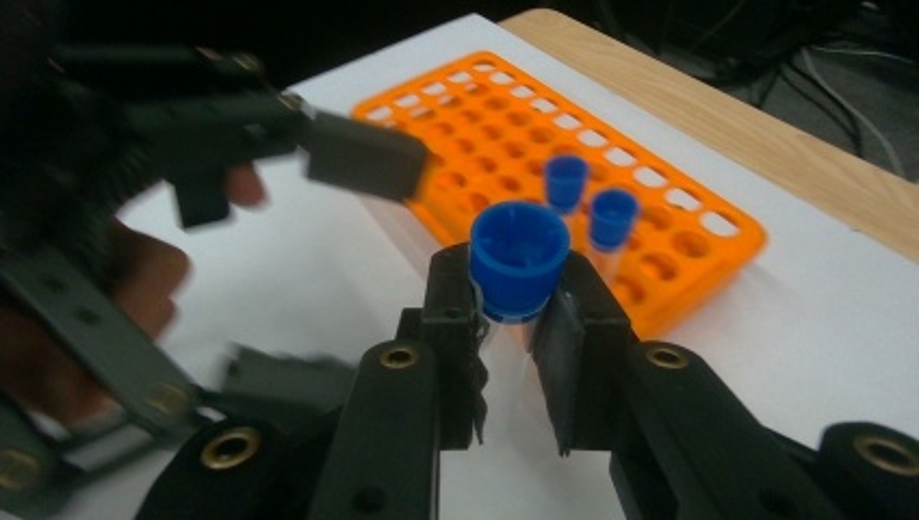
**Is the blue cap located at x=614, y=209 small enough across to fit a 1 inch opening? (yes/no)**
yes

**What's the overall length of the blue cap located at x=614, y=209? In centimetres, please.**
2.0 centimetres

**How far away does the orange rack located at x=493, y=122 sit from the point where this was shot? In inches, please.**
11.9 inches

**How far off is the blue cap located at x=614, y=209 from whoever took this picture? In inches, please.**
6.2 inches

